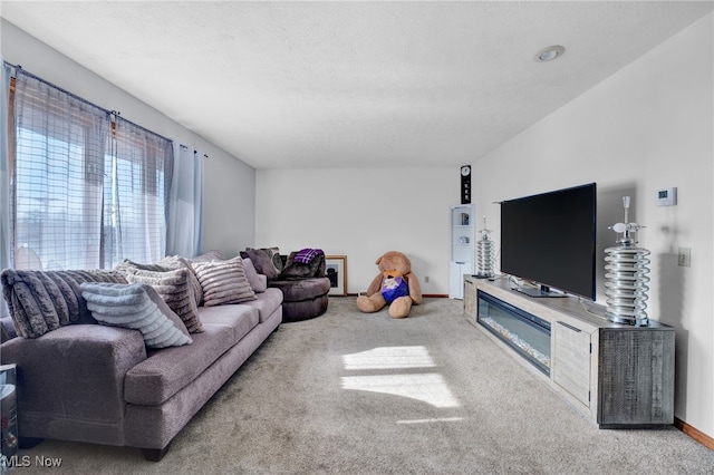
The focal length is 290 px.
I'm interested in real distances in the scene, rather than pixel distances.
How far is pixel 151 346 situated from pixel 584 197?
3.03 meters

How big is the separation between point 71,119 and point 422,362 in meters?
3.26

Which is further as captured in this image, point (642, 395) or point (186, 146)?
point (186, 146)

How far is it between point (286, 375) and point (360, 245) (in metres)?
3.28

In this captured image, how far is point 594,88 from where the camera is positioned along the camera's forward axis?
2.38m

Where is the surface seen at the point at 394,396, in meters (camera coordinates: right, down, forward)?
(0.26, 1.12, 2.07)

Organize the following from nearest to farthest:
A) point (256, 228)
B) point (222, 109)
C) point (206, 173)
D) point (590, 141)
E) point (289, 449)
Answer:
1. point (289, 449)
2. point (590, 141)
3. point (222, 109)
4. point (206, 173)
5. point (256, 228)

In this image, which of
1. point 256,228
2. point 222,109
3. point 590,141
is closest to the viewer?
point 590,141

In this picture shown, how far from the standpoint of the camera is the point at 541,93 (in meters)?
2.51

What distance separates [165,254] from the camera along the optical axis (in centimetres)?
303

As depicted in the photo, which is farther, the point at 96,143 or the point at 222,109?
the point at 222,109

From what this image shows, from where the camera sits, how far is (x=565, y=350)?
2.00 m

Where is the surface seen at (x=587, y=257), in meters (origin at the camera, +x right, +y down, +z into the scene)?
(1.65, 0.14, 2.11)

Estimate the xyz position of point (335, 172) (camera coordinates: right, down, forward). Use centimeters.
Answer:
(-40, -121, 546)

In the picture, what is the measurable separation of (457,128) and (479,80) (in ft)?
3.68

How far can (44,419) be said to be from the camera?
1.48 meters

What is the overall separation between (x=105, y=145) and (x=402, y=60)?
2.36 meters

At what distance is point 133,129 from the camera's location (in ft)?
8.52

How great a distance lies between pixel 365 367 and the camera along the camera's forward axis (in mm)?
2523

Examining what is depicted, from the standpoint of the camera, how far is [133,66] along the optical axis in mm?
2127

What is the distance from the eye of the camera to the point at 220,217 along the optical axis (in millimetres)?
4207

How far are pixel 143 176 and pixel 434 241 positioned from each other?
4.34 meters
